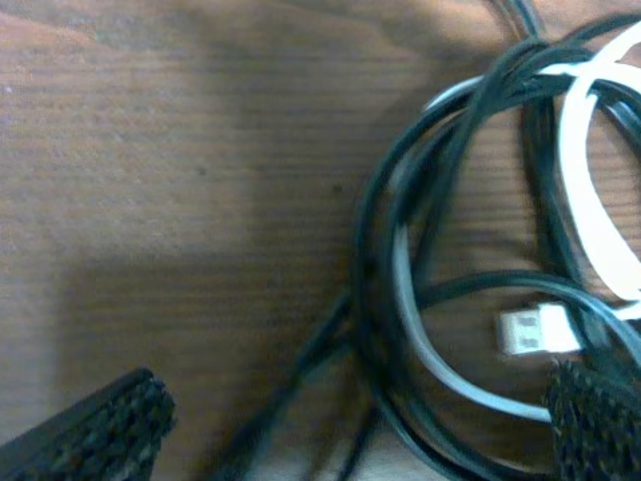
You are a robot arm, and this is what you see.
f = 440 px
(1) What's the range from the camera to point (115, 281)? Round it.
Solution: 0.11 m
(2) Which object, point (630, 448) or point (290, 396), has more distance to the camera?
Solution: Point (290, 396)
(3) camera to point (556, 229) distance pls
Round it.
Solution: 0.13 m
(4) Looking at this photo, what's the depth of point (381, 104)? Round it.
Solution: 0.13 m
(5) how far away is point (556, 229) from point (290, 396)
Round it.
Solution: 0.09 m
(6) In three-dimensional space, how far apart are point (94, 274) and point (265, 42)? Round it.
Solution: 0.08 m
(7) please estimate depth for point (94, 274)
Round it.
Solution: 0.11 m
